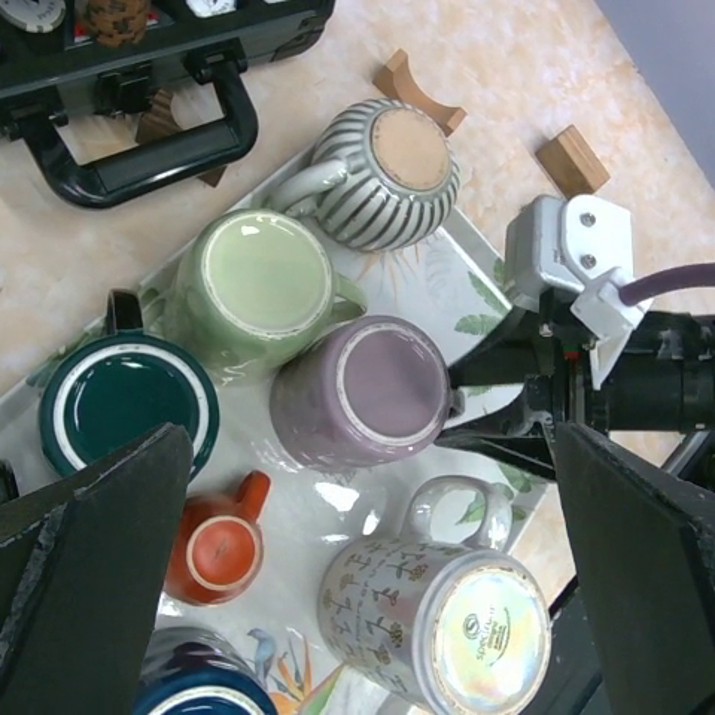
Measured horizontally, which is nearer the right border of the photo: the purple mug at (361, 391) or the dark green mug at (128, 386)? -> The purple mug.
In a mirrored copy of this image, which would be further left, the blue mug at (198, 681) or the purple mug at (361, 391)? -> The purple mug.
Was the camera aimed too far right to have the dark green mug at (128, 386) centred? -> Yes.
